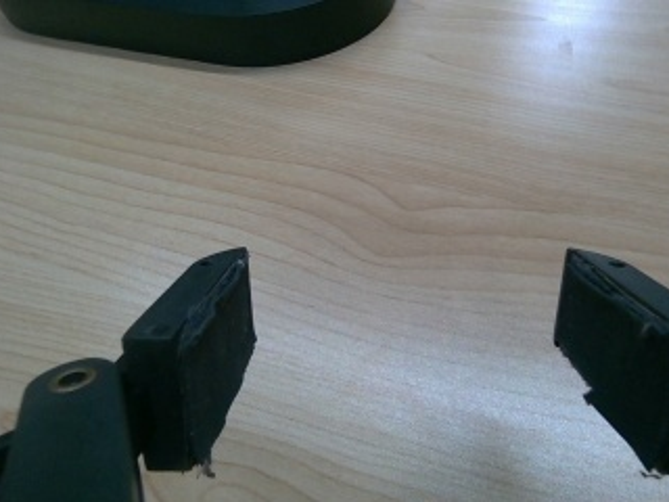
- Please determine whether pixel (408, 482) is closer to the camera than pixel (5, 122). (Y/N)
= Y.
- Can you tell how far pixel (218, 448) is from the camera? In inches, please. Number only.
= 5.6
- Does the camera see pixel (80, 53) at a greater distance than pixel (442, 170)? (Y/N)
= Y.
